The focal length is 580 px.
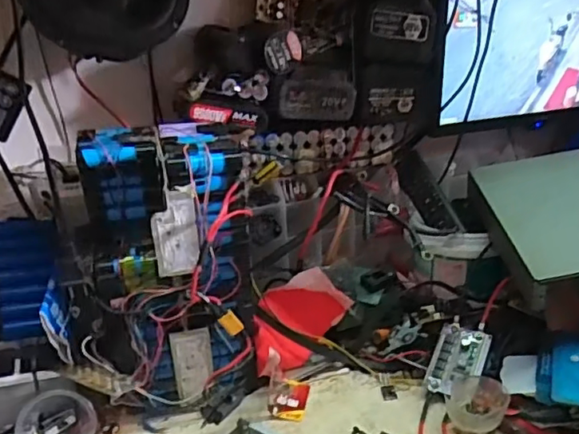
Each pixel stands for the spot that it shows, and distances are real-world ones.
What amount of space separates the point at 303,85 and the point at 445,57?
0.223 m

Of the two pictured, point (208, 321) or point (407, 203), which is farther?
point (407, 203)

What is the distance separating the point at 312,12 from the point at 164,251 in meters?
0.396

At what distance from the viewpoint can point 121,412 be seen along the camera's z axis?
0.637m

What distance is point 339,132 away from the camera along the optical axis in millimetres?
780

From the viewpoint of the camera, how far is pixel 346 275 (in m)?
0.740

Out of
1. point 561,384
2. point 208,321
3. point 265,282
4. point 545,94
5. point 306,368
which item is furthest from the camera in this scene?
point 545,94

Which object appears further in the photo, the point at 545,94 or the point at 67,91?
the point at 545,94

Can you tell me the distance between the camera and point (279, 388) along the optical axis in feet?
2.139

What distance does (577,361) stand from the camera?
55.5cm

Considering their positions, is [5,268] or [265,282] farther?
[265,282]

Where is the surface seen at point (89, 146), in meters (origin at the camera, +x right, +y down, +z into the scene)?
(-0.181, -0.063, 0.568)

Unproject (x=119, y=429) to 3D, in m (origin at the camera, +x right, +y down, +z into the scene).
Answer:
(-0.176, 0.225, 0.614)

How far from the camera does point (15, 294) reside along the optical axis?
2.107 ft

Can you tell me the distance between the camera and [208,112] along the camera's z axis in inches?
27.65

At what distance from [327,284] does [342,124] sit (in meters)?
0.222

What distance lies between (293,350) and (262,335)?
0.061 m

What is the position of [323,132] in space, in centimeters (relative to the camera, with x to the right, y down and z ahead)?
(4.7, -11.0, 77.0)

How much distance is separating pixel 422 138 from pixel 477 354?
0.339m

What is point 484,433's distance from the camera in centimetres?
55.2

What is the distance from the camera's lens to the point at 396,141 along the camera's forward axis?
0.796 m

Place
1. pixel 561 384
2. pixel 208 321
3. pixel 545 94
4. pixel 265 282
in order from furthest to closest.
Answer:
pixel 545 94
pixel 265 282
pixel 208 321
pixel 561 384

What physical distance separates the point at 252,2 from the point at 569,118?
21.52 inches
